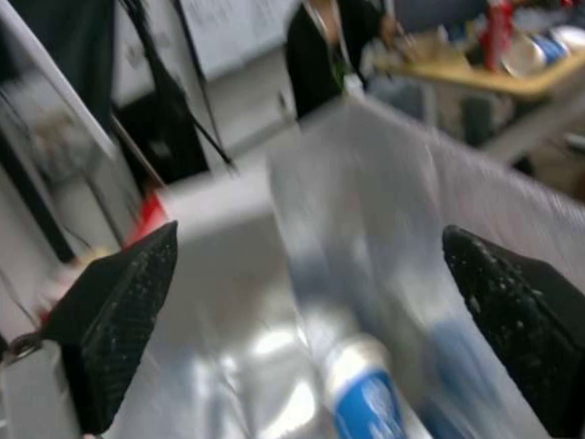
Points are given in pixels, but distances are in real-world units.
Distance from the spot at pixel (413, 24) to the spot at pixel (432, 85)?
approximately 8.6 inches
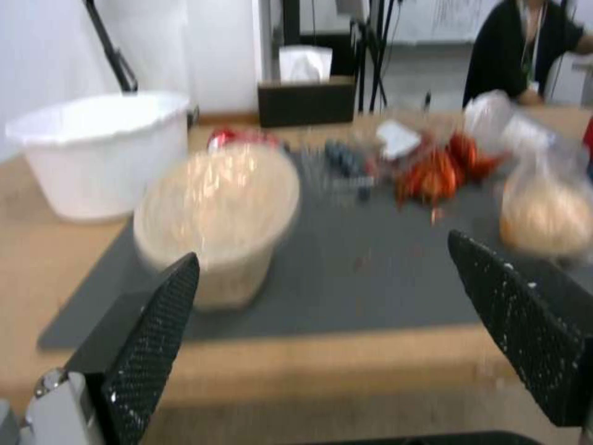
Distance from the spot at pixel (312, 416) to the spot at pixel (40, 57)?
approximately 43.4 inches
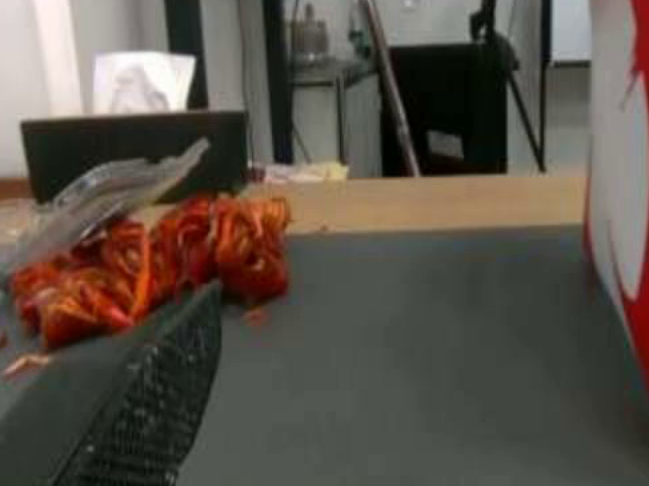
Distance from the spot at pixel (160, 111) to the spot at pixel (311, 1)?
approximately 78.0 inches
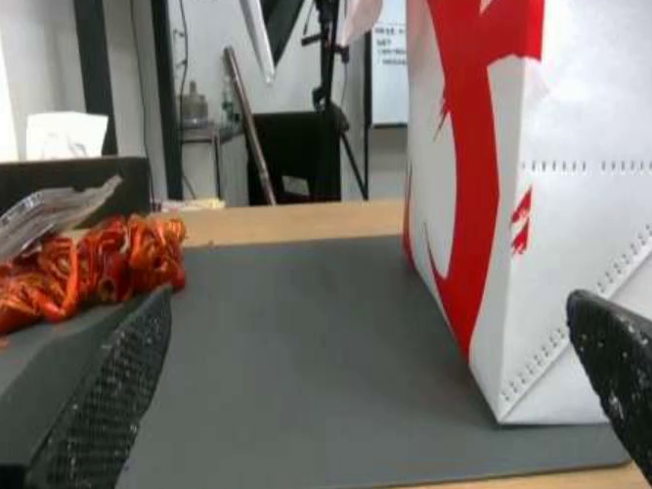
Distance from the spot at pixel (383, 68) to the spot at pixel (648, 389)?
approximately 102.3 inches
